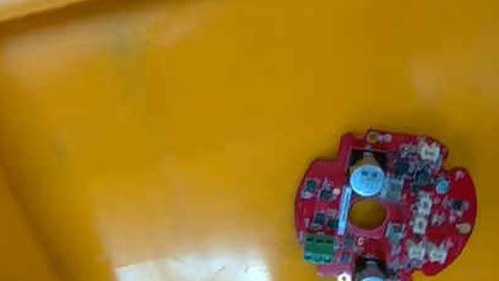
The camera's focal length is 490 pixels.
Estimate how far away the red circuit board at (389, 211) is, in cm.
25.1
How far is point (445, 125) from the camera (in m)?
0.238
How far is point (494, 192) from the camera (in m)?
0.256
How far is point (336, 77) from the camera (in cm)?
22.4
